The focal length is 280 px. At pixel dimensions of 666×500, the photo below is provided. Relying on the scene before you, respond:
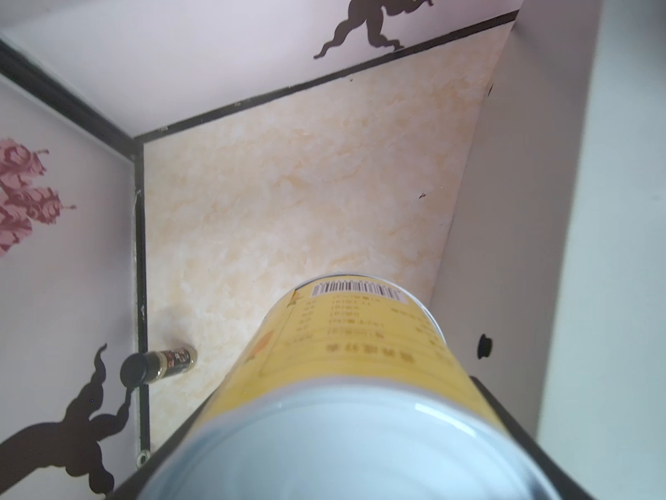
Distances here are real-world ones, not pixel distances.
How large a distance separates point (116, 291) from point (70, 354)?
12.8 centimetres

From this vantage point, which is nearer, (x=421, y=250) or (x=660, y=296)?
(x=660, y=296)

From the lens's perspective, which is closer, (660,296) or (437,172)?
(660,296)

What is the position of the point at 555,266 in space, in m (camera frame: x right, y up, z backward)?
(0.092, -0.006, -0.112)

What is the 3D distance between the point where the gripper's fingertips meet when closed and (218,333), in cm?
45.1

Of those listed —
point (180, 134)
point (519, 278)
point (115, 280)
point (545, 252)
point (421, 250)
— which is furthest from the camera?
point (180, 134)

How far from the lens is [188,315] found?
50.9 cm

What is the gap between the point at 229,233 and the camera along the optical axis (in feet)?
1.747

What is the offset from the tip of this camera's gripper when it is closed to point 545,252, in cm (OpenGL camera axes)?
(9.5, 4.6, -2.8)

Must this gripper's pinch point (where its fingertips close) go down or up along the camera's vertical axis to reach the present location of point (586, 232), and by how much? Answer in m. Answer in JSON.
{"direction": "up", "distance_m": 0.054}

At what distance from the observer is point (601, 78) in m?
0.123

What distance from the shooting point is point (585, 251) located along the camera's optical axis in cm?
10.8

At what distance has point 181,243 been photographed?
0.545m

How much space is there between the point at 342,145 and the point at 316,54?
0.200 m

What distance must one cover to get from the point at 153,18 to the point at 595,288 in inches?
25.30

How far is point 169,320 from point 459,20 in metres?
0.807

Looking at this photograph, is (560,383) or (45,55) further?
(45,55)

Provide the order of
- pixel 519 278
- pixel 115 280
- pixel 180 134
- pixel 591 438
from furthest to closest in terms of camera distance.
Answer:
pixel 180 134, pixel 115 280, pixel 519 278, pixel 591 438

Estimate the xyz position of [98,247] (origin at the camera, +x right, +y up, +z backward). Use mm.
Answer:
(-436, 6, -538)

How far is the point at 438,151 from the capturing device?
0.500 m

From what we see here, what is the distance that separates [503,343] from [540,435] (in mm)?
52

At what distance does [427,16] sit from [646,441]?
2.267ft

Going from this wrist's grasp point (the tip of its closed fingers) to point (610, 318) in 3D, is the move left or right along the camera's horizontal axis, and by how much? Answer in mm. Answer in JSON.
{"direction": "right", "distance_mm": 100}

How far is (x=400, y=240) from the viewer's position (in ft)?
1.555

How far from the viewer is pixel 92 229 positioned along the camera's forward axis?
0.534 metres

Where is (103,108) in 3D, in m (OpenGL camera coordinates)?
(-0.461, 0.267, -0.570)

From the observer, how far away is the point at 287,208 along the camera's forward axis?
1.722 feet
